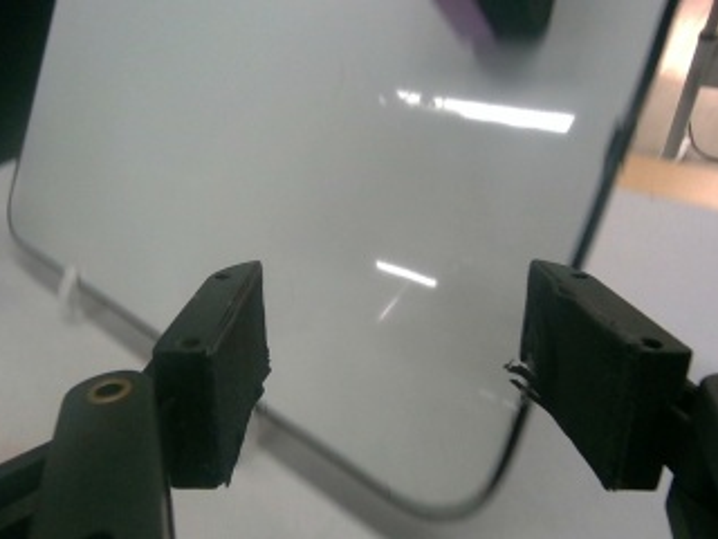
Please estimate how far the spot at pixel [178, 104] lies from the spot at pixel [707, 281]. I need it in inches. 12.7in
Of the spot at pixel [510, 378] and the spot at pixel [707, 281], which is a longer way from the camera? the spot at pixel [707, 281]
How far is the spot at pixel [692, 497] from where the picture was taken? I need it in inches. 2.7in
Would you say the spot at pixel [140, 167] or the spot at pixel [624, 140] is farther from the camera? the spot at pixel [140, 167]
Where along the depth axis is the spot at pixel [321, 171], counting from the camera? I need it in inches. 8.3in
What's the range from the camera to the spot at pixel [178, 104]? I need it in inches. 10.6in
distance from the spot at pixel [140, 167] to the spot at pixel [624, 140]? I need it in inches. 9.8in
